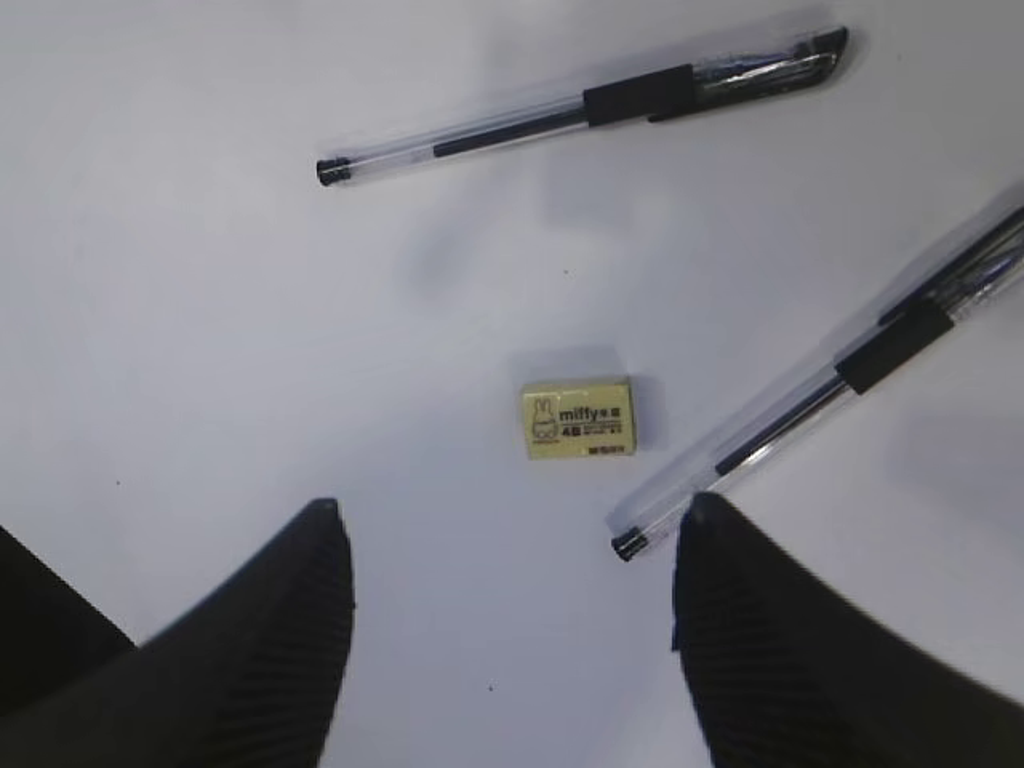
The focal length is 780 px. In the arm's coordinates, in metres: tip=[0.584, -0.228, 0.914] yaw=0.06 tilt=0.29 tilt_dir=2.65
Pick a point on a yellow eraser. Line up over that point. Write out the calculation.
Yellow eraser: pixel (578, 420)
Spot straight below the gripper: (599, 330)
Gap right in the picture: about -0.004 m
Gap up in the picture: about -0.024 m
Picture right, in the arm's axes = (cos(yaw), sin(yaw)) = (cos(0.06), sin(0.06)) = (0.998, 0.060)
Picture up, in the arm's axes = (-sin(yaw), cos(yaw)) = (-0.060, 0.998)
Move = gap right * picture right + gap up * picture up = -0.004 * (0.998, 0.060) + (-0.024) * (-0.060, 0.998) = (-0.003, -0.024) m
New position = tip + move = (0.584, -0.228) + (-0.003, -0.024) = (0.581, -0.252) m
Distance to move = sqrt((-0.003)^2 + (-0.024)^2) = 0.024 m
Already lined up (within 0.02 m)? 0.024 >= 0.02, so no
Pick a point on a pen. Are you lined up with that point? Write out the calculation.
Pen: pixel (738, 79)
Spot straight below the gripper: (599, 330)
Gap right in the picture: about 0.034 m
Gap up in the picture: about 0.071 m
Picture right, in the arm's axes = (cos(yaw), sin(yaw)) = (cos(0.06), sin(0.06)) = (0.998, 0.060)
Picture up, in the arm's axes = (-sin(yaw), cos(yaw)) = (-0.060, 0.998)
Move = gap right * picture right + gap up * picture up = 0.034 * (0.998, 0.060) + 0.071 * (-0.060, 0.998) = (0.030, 0.073) m
New position = tip + move = (0.584, -0.228) + (0.030, 0.073) = (0.614, -0.155) m
Distance to move = sqrt(0.030^2 + 0.073^2) = 0.079 m
Lined up (within 0.02 m)? 0.079 >= 0.02, so no
